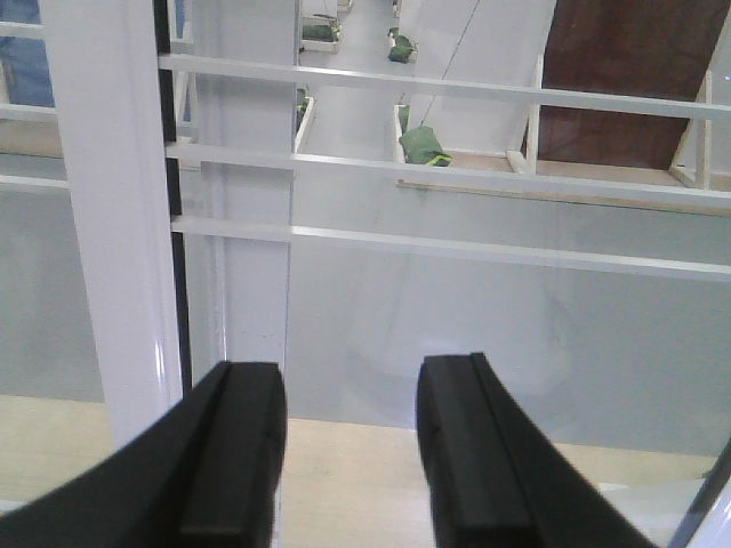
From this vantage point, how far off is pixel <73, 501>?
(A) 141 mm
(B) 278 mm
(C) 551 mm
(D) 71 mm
(D)
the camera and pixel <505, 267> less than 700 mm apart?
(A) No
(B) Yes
(B)
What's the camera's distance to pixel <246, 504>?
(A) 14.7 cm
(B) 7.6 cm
(B)
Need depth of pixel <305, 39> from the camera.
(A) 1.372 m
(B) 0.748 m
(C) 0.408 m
(C)
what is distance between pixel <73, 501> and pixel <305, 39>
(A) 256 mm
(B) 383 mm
(B)
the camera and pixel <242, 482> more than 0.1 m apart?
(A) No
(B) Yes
(A)
